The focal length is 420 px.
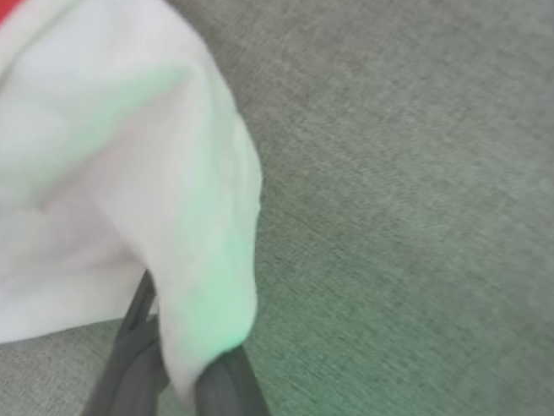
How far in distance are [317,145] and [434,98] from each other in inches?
1.32

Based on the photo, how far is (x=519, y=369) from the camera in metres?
0.125

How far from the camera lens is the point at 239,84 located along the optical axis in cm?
11.8

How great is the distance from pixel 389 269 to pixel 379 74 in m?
0.053

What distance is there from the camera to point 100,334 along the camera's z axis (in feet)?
0.372

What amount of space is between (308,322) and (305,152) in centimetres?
4.6

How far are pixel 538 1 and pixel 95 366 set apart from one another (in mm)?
161

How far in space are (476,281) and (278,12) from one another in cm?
9.0

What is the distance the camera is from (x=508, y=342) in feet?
0.409

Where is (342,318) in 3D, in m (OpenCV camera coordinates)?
(0.017, 0.029, 0.120)

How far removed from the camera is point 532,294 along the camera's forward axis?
0.126 meters

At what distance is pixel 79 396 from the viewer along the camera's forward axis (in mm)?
112

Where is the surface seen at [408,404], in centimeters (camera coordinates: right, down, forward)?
(3.3, 5.2, 12.1)

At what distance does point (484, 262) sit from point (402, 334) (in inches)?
1.12

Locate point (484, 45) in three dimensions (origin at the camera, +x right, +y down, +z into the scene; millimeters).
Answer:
(55, -44, 127)

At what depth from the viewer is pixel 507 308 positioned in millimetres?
125

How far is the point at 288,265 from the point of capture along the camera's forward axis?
0.118 m

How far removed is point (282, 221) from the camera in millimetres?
118
